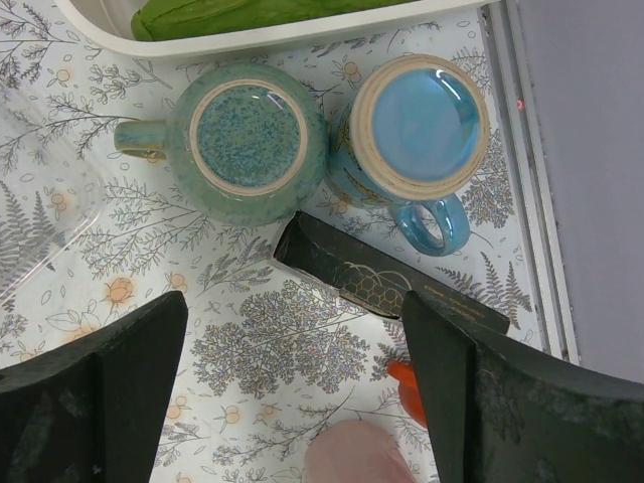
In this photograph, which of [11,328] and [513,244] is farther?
[513,244]

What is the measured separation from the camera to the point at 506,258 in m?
0.391

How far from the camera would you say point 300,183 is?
272 mm

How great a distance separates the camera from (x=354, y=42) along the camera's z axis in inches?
14.12

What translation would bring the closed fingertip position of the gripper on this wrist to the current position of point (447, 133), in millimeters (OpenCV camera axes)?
(81, -82, 105)

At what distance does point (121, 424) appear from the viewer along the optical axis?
9.3cm

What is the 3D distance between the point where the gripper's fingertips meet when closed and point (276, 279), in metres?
0.207

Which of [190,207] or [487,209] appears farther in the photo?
[487,209]

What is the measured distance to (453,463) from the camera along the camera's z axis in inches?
4.13

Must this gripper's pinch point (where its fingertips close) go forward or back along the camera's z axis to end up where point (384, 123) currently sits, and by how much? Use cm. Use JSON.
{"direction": "forward", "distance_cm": 9.8}

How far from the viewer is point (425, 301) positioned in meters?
0.131

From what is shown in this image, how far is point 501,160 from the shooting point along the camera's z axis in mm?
388

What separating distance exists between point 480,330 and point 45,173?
1.101 feet

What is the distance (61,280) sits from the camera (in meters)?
0.323

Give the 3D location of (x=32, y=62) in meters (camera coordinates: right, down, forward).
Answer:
(-0.219, -0.135, 0.314)

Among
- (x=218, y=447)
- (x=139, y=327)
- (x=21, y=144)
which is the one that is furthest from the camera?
(x=218, y=447)

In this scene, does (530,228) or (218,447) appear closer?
(218,447)

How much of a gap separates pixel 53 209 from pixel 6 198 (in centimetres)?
3.5

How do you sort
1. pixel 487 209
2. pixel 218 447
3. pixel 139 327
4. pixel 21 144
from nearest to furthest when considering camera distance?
pixel 139 327 → pixel 21 144 → pixel 218 447 → pixel 487 209

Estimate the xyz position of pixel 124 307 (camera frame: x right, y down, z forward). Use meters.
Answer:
(-0.156, 0.052, 0.332)

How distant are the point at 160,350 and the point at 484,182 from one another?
333 mm

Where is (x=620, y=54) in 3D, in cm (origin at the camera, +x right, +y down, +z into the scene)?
(22.6, -14.2, 34.3)

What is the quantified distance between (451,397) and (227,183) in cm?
19.3

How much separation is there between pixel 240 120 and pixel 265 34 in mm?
55

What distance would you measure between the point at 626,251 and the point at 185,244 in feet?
1.184

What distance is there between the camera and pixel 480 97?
0.843 feet

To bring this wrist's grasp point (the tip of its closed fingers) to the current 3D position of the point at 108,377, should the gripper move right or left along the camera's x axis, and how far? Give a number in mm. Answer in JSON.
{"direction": "left", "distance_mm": 34}
